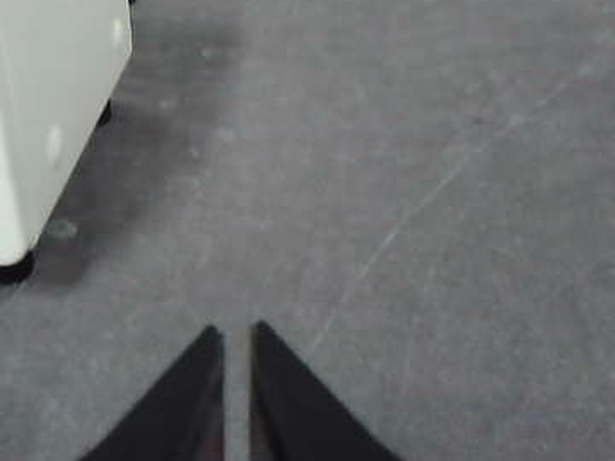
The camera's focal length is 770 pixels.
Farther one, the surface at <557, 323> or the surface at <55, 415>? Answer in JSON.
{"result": "surface at <557, 323>"}
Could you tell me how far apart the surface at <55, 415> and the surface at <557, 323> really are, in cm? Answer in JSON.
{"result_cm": 19.7}
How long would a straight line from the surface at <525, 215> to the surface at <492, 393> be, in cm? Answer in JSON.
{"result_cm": 12.0}
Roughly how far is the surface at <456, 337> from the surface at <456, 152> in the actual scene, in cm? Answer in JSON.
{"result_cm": 14.7}
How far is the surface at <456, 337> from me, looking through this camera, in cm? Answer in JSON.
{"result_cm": 31.4}
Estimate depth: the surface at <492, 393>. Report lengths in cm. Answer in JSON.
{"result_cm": 29.2}
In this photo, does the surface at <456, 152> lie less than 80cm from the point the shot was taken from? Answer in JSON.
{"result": true}
